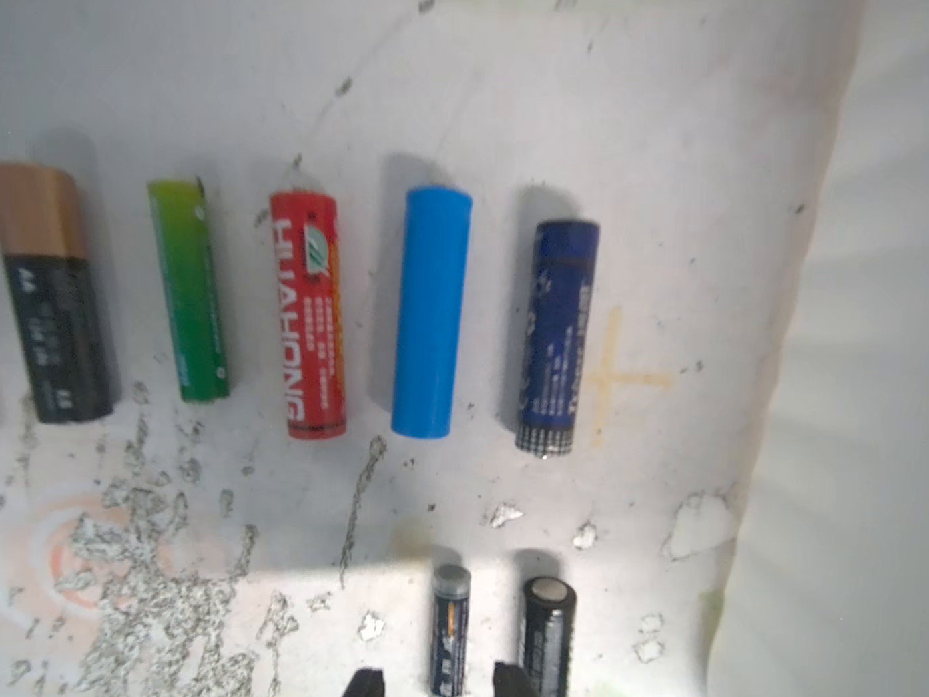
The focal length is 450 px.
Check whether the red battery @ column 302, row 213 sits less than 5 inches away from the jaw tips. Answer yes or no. Yes
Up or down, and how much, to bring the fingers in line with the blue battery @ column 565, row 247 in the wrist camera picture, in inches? up 3.0
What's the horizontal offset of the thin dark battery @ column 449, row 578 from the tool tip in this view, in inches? right 0.1
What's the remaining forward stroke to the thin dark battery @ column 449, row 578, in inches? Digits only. 0.9
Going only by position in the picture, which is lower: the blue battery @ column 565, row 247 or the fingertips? The fingertips
